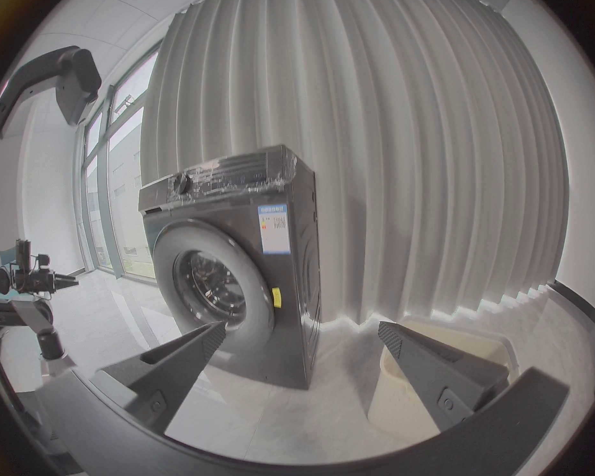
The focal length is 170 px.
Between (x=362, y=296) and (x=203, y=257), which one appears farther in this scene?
(x=362, y=296)

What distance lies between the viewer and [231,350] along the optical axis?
53.4 centimetres

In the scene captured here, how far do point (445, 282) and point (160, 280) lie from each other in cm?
131.0

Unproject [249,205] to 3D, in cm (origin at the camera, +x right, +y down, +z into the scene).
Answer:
(-10.8, -7.3, 36.3)

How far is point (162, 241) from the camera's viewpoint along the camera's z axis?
46.1 cm

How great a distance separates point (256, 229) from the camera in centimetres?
37.5

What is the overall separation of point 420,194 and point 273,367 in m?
0.92

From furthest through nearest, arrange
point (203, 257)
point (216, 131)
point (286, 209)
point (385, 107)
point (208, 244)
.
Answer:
point (216, 131) → point (385, 107) → point (203, 257) → point (208, 244) → point (286, 209)

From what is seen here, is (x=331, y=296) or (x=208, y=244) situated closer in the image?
(x=208, y=244)

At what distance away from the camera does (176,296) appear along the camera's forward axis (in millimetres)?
511

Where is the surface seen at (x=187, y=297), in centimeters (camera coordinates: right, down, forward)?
(-40.6, 21.8, 53.0)

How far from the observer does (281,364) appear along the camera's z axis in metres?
0.48

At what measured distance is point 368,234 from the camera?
0.71 m

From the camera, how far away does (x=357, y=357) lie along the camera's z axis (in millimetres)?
652

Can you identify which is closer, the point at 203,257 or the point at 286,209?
the point at 286,209

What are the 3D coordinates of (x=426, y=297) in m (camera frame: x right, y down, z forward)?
(0.699, 0.320, 0.727)

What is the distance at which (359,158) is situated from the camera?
0.65 metres

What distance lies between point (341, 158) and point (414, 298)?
2.728 ft

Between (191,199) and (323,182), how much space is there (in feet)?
1.75

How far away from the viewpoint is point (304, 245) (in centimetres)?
45.4

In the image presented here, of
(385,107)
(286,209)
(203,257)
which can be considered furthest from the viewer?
(385,107)

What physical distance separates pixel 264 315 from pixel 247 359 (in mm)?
273

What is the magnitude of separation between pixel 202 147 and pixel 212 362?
3.668 ft
